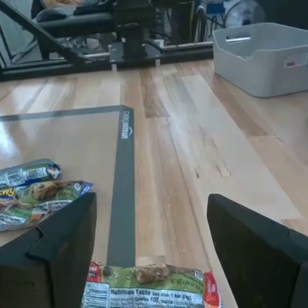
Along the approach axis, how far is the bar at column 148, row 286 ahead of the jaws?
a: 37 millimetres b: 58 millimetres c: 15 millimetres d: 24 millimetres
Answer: b
